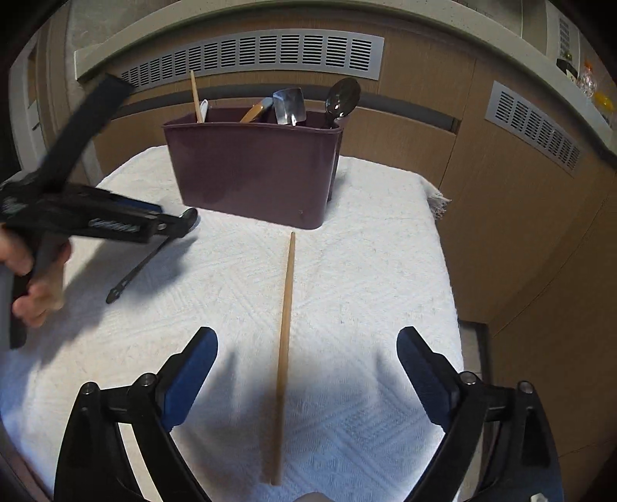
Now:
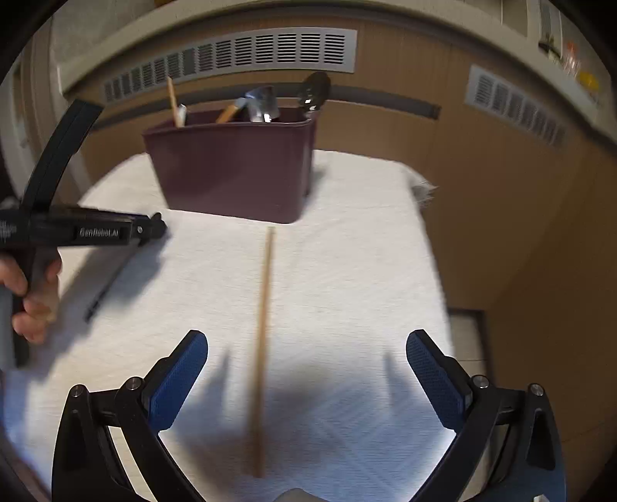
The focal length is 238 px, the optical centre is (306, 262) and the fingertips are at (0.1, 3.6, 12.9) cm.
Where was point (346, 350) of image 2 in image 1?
[366, 362]
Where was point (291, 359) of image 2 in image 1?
[312, 369]
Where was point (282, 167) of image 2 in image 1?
[310, 173]
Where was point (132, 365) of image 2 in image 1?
[145, 366]
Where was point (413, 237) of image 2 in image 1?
[431, 251]
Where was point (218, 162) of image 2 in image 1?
[243, 162]
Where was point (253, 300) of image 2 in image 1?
[273, 308]
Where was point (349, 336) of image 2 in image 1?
[370, 348]
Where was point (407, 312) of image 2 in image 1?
[424, 327]
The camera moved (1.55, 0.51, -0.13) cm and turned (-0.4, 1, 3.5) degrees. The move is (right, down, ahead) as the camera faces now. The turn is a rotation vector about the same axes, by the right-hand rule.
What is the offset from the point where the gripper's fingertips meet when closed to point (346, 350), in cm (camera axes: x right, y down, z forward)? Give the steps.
In image 1: (366, 362)
Lens distortion: too large to triangulate
Estimated depth ≈ 15.1 cm
Right of the camera ≈ 2.7 cm
Down from the camera ≈ 5.9 cm
From the fingertips = (right, down, depth) - fingertips = (2.7, 5.9, 15.1) - (0.1, 3.6, 12.9) = (2.6, 2.3, 2.2) cm
Would the fingertips close on that exact spot? no
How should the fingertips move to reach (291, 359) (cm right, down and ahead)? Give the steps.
In image 1: (312, 369)
Lens distortion: too large to triangulate
Estimated depth ≈ 14.6 cm
Right of the camera ≈ -1.0 cm
Down from the camera ≈ 6.4 cm
From the fingertips = (right, down, depth) - fingertips = (-1.0, 6.4, 14.6) - (0.1, 3.6, 12.9) = (-1.1, 2.8, 1.7) cm
Would the fingertips close on that exact spot? no
